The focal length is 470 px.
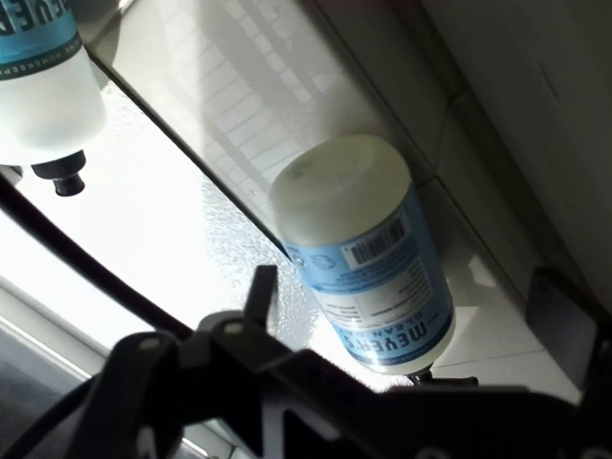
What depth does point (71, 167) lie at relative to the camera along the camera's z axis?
9.55 inches

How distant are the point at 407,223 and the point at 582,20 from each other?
16.8 centimetres

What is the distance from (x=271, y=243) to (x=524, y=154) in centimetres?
17.8

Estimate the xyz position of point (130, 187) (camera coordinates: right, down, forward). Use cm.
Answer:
(-11.1, -2.7, 29.8)

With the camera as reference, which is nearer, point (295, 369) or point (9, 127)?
point (295, 369)

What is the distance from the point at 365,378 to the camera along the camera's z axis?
0.385m

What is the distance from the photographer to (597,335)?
12.1 centimetres

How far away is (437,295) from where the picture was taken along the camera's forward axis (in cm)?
22.6

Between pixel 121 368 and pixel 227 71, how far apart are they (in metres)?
0.165

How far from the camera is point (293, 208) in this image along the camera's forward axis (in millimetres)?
199

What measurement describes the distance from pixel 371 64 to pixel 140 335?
16.8 centimetres

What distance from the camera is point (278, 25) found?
0.203 m

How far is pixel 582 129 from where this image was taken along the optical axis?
29.4cm

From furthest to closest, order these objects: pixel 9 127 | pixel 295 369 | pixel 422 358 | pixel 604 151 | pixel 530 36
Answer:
1. pixel 604 151
2. pixel 530 36
3. pixel 422 358
4. pixel 9 127
5. pixel 295 369

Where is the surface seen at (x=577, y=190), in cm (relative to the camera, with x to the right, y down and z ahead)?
(18.7, -2.7, 32.0)

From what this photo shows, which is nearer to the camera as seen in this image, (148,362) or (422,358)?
(148,362)

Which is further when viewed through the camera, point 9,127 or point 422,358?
point 422,358

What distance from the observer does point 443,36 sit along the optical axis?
270 mm

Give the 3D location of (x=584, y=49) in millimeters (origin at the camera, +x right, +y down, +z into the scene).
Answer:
(159, -103, 266)

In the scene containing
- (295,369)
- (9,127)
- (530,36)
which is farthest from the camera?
(530,36)

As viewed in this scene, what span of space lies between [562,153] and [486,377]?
0.538 feet

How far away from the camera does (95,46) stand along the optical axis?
0.238m

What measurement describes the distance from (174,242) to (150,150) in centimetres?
7.7
